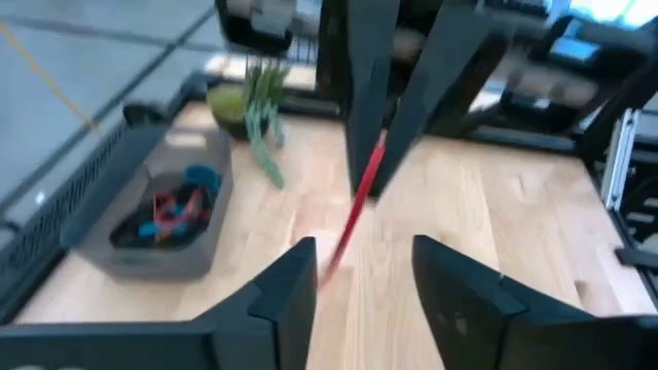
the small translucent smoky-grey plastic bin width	15.5 centimetres
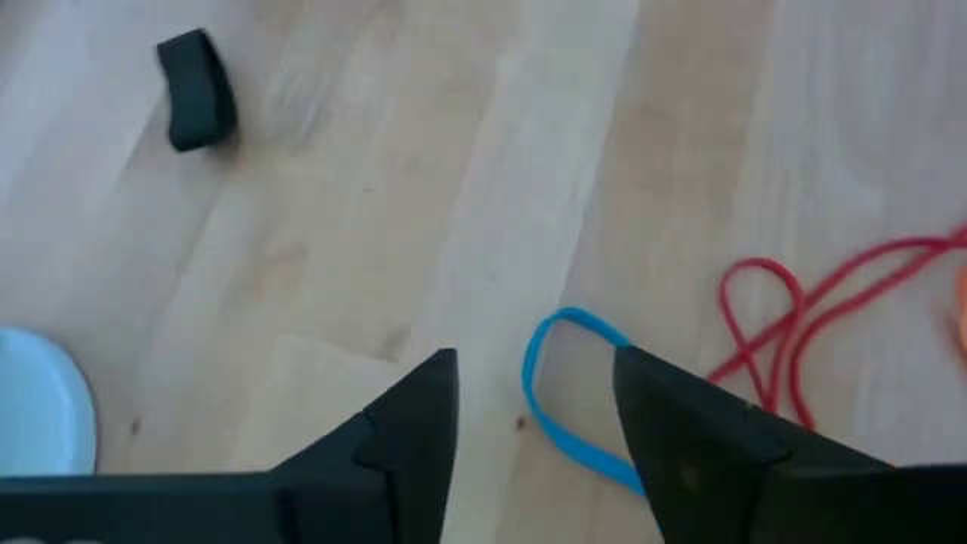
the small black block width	2.2 centimetres
